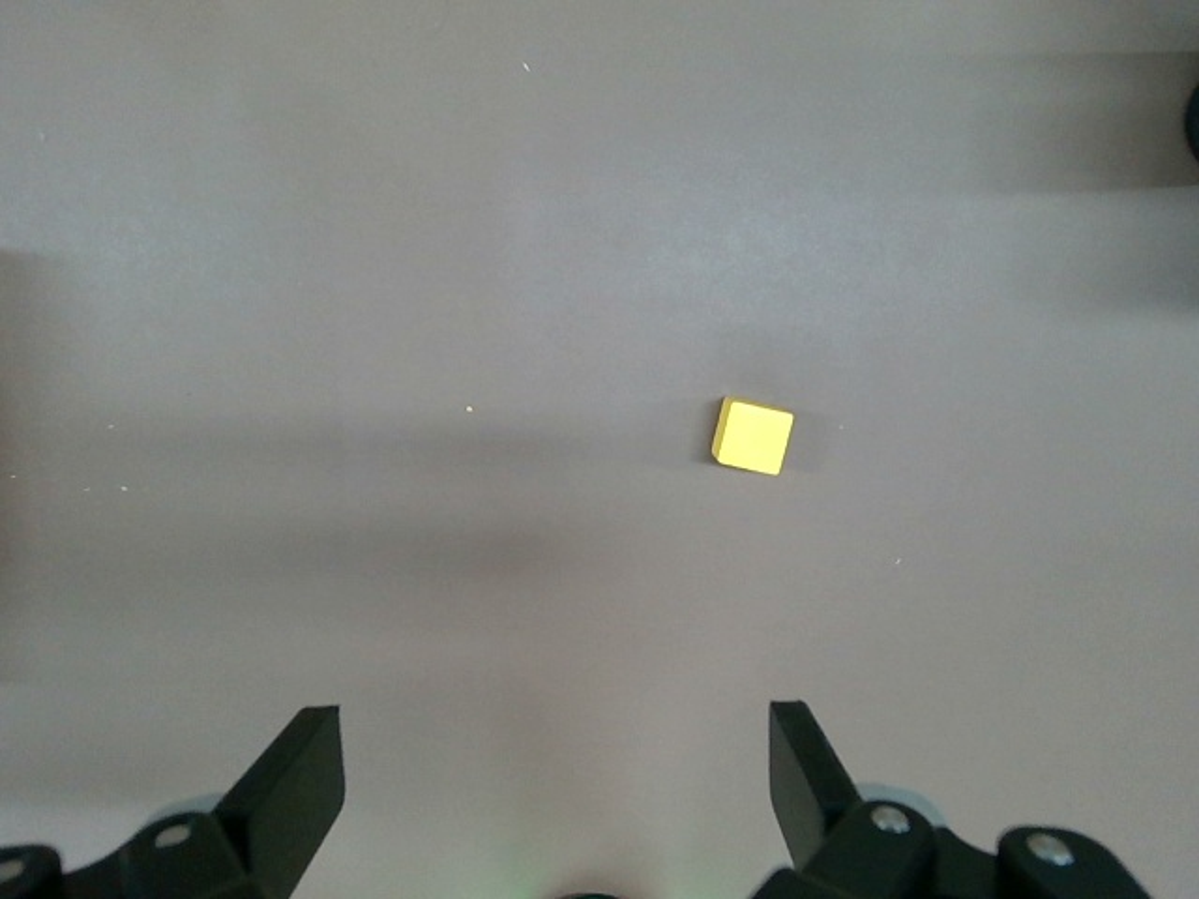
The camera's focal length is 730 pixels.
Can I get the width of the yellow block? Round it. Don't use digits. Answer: five centimetres
